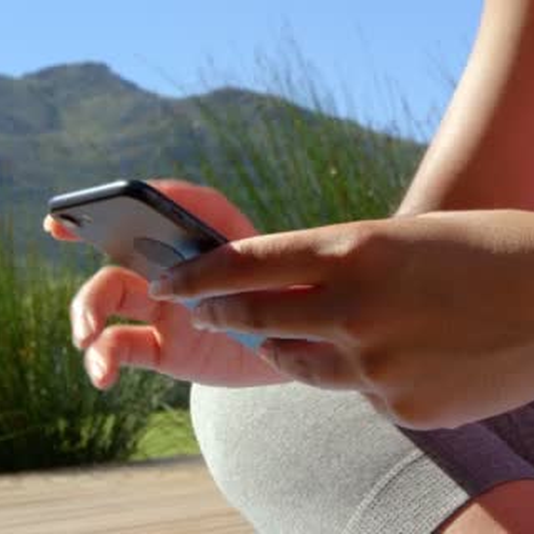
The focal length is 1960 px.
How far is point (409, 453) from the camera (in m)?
0.921
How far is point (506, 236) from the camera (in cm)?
68.7
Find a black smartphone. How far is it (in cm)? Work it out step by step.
Position in the image: (139, 229)
Opposite edges: (57, 196), (261, 337)
Size in the image = sqrt((261 - 57)^2 + (337 - 196)^2) = 248 px
Physical size ≈ 9.3 cm
Distance = focal length * physical size / size in the image = 1960 * 9.3 / 248 = 73.5 cm
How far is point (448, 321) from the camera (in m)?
0.677
